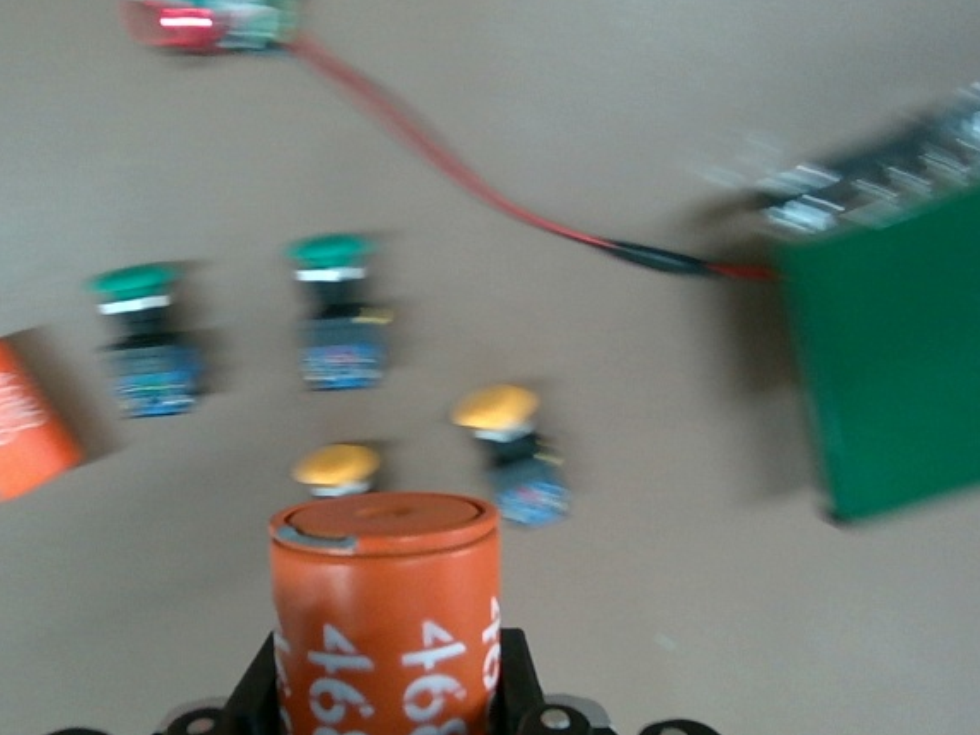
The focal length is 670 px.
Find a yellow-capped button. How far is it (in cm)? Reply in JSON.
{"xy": [500, 405], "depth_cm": 36.2}
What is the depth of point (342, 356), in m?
0.35
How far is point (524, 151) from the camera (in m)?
0.34
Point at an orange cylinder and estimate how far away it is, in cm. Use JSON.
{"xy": [383, 576], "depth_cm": 11.2}
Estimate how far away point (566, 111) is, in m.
0.33
